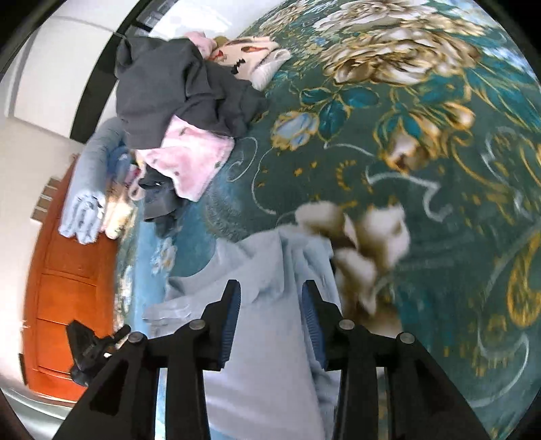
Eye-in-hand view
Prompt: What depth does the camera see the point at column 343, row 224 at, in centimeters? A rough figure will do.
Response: Its depth is about 16 cm.

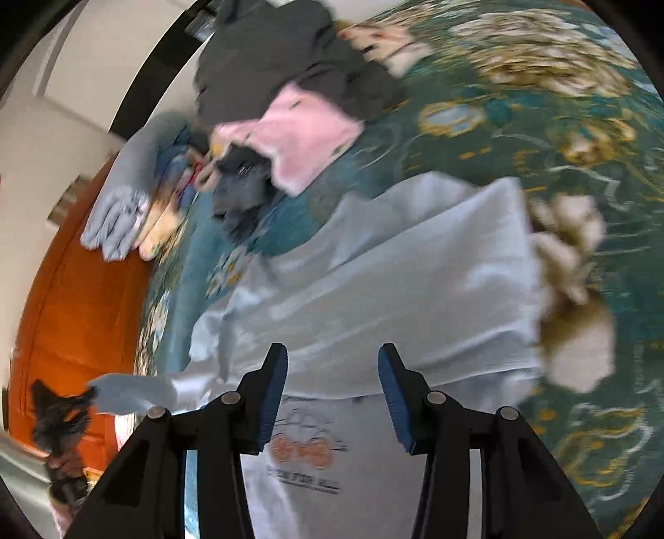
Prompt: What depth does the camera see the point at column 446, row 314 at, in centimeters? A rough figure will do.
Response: Its depth is about 14 cm.

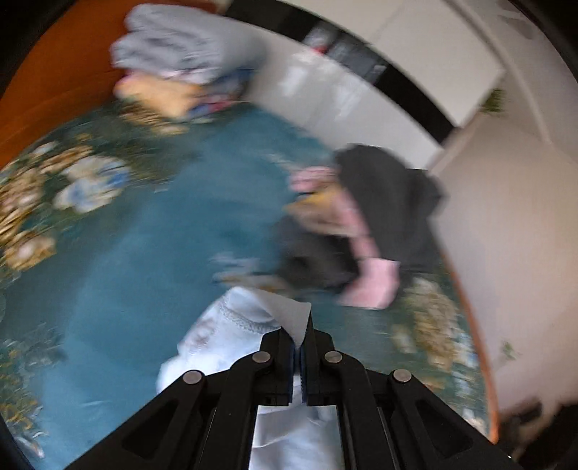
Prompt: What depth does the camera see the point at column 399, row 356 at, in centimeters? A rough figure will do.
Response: Its depth is about 43 cm.

